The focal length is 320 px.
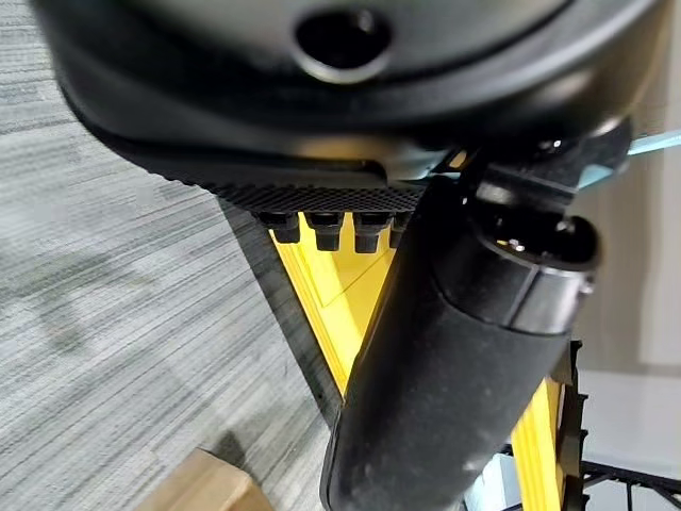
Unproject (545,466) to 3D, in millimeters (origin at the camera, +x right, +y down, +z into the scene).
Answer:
(352, 370, 606)

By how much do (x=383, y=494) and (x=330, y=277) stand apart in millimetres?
617

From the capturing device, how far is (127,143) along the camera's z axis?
5.9 cm

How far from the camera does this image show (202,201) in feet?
2.219

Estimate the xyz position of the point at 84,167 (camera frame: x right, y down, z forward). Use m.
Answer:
(-0.446, -0.166, 0.528)

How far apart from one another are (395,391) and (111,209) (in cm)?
66.6

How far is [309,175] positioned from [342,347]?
0.673 meters

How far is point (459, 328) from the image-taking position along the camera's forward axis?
58 millimetres

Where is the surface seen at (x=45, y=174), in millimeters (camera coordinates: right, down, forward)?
(-477, -145, 490)

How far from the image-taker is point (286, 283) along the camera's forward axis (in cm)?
85.5

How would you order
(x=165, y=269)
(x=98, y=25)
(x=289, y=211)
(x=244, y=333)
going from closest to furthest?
(x=98, y=25) → (x=289, y=211) → (x=165, y=269) → (x=244, y=333)

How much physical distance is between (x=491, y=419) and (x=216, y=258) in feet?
2.359

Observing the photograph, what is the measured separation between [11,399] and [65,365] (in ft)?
0.240

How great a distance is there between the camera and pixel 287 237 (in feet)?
0.614

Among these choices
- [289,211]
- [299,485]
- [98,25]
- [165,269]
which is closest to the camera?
[98,25]

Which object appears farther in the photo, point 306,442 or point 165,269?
point 306,442

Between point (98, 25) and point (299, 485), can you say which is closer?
point (98, 25)

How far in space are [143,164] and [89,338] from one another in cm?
62.3

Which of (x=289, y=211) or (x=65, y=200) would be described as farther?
(x=65, y=200)

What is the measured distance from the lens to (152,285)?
60.1 centimetres

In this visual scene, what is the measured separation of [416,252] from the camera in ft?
0.198

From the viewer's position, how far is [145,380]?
58.7cm

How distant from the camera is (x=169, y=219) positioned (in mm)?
627
